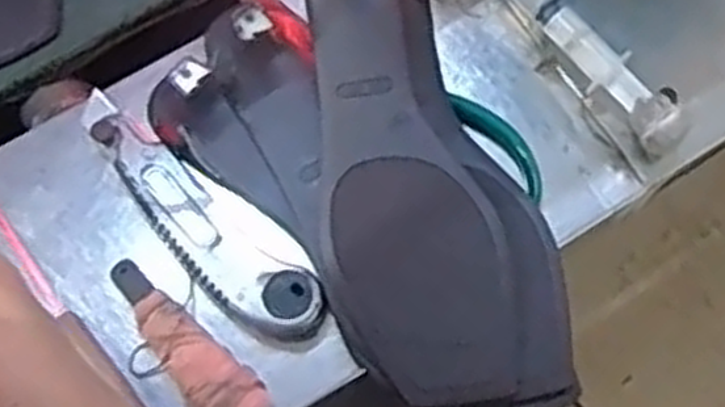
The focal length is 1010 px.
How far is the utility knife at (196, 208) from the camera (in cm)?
49.0
